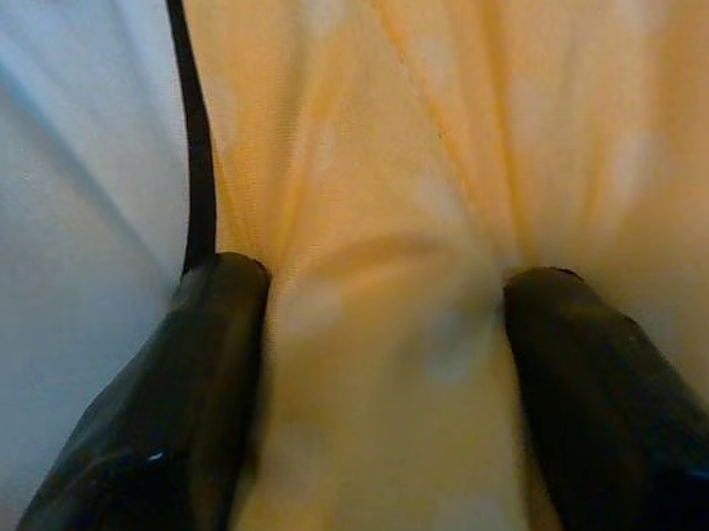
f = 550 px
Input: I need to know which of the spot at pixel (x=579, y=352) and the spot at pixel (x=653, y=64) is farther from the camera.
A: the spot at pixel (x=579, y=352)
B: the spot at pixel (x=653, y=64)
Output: B
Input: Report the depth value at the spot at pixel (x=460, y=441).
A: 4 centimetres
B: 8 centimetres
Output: B
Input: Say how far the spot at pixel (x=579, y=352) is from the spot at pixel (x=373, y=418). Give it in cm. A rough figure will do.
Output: 3 centimetres
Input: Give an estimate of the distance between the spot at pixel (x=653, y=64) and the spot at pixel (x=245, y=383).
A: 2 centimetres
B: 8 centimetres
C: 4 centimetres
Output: B
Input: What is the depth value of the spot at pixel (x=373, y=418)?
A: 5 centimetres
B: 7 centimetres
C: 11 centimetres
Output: B
